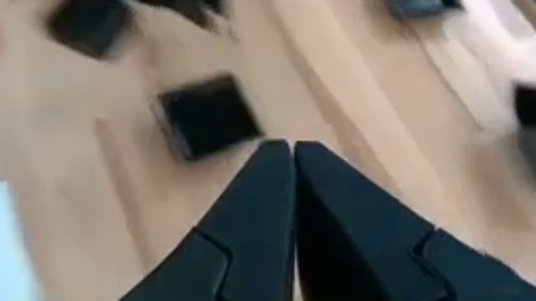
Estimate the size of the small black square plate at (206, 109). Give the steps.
Real span: about 6.3 cm
Opposite edges: (165, 131), (246, 104)
Span in pixels = sqrt((246 - 165)^2 + (131 - 104)^2) = 85 px
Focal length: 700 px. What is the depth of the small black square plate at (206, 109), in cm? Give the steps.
Distance = focal length * real span / span in pixels = 700 * 6.3 / 85 = 51.9 cm
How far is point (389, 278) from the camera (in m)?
0.064
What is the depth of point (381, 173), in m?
0.503
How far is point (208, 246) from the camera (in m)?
0.070
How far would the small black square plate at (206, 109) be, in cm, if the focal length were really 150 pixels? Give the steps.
Distance = focal length * real span / span in pixels = 150 * 6.3 / 85 = 11.1 cm
